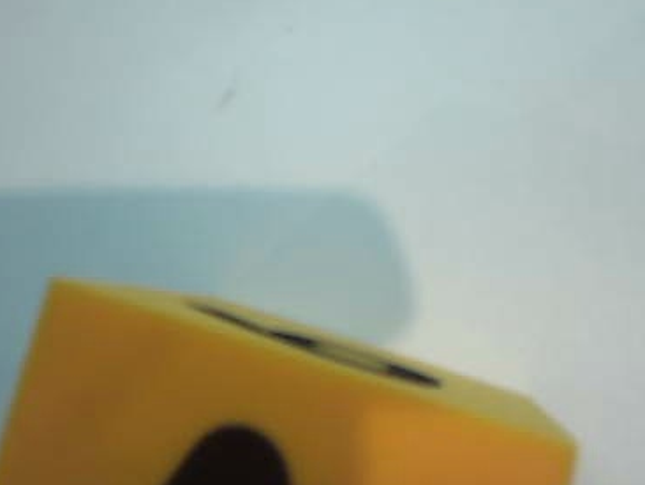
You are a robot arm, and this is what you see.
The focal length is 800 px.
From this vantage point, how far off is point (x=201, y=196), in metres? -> 0.128 m.
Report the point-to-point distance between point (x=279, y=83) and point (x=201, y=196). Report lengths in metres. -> ~0.022 m
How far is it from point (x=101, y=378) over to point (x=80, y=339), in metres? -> They're about 0.004 m apart.
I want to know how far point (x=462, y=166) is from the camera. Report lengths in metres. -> I'd say 0.121 m.
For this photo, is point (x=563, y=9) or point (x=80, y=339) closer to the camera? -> That would be point (x=80, y=339).
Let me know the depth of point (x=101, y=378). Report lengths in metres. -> Maybe 0.069 m.
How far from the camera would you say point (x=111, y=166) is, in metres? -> Estimated at 0.131 m.
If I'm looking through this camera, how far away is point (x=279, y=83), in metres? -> Approximately 0.128 m.
